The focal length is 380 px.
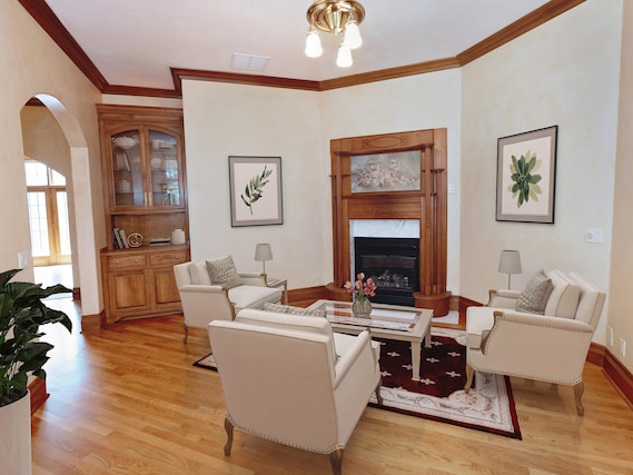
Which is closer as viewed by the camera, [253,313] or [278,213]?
[253,313]

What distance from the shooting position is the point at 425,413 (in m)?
2.70

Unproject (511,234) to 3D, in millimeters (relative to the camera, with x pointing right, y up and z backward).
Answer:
(2192, 37, -4180)

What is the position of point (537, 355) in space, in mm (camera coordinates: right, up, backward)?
(1567, -834, -2620)

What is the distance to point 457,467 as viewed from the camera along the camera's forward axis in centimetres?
215

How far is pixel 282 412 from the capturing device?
2.09 metres

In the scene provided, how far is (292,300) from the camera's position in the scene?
5703 mm

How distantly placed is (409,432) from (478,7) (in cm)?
374

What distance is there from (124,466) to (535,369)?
9.06ft

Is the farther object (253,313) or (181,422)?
(181,422)

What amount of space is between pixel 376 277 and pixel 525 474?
358cm

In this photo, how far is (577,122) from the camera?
340cm

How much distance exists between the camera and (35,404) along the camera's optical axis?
2962 mm

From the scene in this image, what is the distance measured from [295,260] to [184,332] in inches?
72.7

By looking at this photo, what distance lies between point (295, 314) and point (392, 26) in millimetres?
3183

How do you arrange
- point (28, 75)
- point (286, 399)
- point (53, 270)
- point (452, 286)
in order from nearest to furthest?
point (286, 399), point (28, 75), point (452, 286), point (53, 270)

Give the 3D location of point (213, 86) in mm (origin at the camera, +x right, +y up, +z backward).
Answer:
(-1368, 2011, -5103)

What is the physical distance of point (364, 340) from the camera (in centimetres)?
237

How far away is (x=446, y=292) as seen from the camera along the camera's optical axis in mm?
5026

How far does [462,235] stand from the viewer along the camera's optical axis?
4.92 meters

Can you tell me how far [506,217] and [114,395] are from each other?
166 inches

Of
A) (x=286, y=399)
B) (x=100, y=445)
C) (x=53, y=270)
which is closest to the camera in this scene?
(x=286, y=399)

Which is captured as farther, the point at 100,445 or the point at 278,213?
the point at 278,213
